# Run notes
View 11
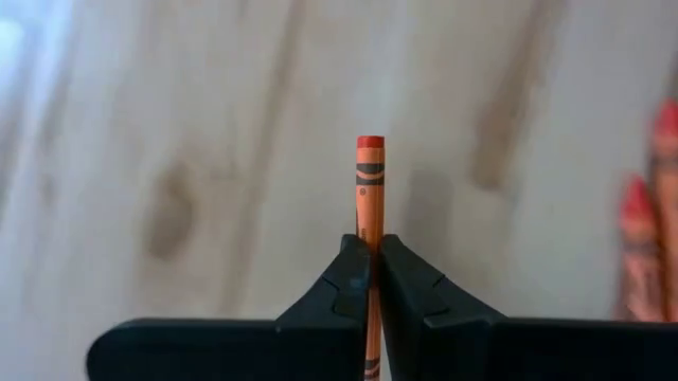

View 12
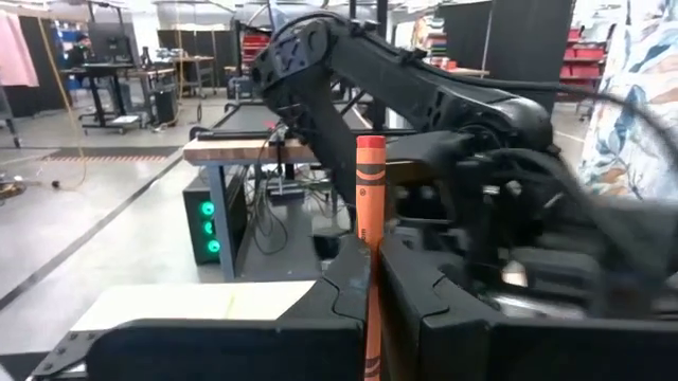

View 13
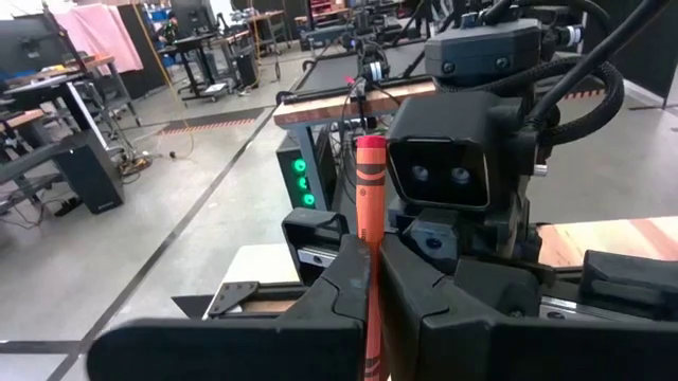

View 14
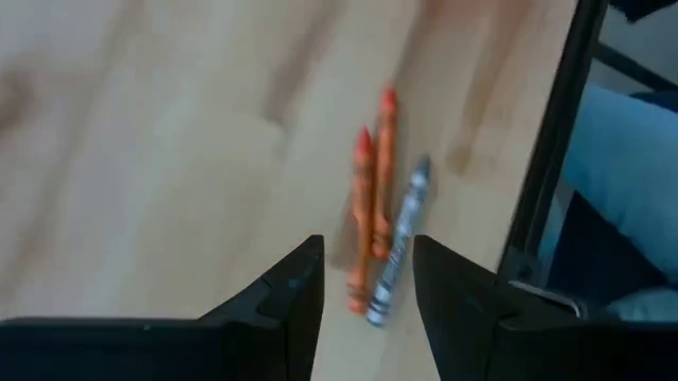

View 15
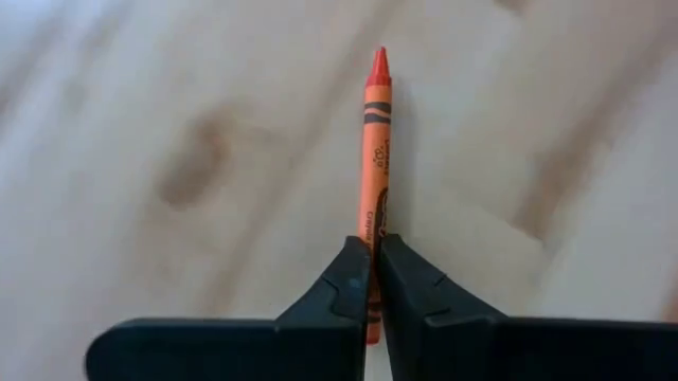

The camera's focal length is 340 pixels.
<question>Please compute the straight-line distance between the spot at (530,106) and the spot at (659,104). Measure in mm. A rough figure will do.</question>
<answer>43 mm.</answer>
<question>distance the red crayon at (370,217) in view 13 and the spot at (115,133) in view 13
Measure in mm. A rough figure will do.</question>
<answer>4510 mm.</answer>
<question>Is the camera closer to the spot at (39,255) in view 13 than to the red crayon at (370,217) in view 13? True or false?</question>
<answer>False.</answer>
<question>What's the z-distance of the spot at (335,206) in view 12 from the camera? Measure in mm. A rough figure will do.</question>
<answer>2439 mm.</answer>
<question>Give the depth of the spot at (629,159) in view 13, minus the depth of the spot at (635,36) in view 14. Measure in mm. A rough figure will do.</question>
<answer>866 mm.</answer>
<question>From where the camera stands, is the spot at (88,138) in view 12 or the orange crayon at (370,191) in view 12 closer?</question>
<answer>The orange crayon at (370,191) in view 12.</answer>
